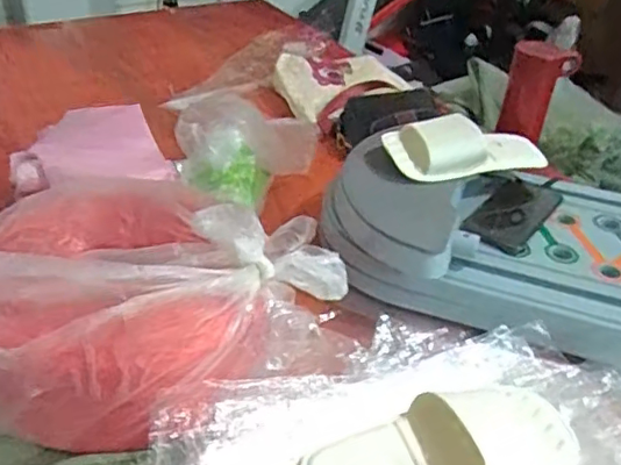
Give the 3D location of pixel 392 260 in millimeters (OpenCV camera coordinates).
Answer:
(92, 32, 722)

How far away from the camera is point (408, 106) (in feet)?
3.360

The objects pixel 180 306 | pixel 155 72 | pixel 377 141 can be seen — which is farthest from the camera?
pixel 155 72

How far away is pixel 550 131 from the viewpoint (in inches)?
55.83

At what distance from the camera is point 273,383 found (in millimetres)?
582

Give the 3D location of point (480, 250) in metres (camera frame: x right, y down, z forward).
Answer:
(0.188, 0.020, 0.712)

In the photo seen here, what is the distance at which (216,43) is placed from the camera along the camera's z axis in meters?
1.263

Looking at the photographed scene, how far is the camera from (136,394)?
0.528 m

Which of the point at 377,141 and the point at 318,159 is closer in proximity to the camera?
the point at 377,141

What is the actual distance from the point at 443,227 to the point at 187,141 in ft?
1.262

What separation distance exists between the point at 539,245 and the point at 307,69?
1.799 ft

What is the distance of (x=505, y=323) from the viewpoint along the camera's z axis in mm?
679

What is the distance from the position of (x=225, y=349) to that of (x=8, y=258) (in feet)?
0.625

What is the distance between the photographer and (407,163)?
2.539 ft

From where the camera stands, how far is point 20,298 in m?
0.532

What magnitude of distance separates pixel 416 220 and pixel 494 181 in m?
0.154

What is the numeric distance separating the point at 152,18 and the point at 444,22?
124.1 centimetres

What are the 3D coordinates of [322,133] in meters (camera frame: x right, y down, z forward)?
(0.020, -0.163, 1.055)

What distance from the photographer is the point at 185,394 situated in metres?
0.552

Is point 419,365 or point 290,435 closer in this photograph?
point 290,435

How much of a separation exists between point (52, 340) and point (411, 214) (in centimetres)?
43.3

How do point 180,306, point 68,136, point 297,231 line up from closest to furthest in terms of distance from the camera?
point 180,306
point 297,231
point 68,136
